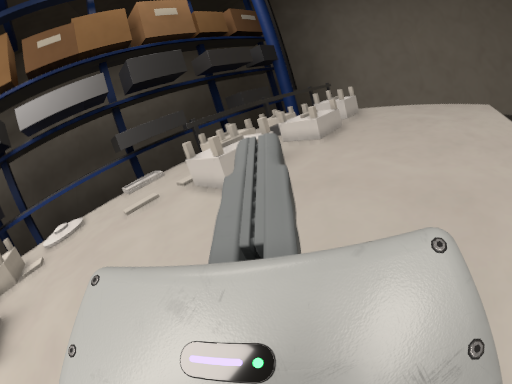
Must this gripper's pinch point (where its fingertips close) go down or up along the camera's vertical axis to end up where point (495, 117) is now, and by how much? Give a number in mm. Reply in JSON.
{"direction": "up", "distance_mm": 262}

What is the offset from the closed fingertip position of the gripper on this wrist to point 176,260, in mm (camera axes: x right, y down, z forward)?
(-134, 148, 206)

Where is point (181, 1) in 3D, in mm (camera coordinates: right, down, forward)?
(-1147, -2933, 2526)

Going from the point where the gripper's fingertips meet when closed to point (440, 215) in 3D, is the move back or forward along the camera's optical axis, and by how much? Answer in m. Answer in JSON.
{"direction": "forward", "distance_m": 0.104}

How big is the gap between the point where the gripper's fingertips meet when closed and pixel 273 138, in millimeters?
30

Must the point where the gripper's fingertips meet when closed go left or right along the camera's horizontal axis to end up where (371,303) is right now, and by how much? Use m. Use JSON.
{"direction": "right", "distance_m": 0.018}

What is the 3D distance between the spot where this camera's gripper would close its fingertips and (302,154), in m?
0.569

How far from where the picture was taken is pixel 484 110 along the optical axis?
62.7 cm

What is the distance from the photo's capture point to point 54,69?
171.7cm

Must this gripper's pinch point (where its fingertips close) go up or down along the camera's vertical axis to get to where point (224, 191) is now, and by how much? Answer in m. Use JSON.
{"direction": "down", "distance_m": 0.035}

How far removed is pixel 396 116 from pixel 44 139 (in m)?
3.392

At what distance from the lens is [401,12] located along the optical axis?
3.214 m

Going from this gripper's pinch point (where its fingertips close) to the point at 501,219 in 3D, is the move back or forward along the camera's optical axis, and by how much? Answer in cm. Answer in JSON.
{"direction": "forward", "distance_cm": 3.7}

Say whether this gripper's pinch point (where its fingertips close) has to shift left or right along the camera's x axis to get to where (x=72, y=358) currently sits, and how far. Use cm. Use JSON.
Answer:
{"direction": "left", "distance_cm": 5.4}

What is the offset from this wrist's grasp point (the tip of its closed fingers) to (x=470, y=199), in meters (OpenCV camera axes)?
(0.327, 0.047, 0.100)

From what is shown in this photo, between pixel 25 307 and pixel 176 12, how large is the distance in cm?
374.6

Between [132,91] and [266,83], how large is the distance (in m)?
5.283

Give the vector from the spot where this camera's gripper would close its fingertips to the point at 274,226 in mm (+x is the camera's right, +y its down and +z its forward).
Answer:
(2, 46, -71)

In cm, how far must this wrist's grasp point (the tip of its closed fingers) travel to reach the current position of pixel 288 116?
121.9

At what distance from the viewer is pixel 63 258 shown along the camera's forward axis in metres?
0.477
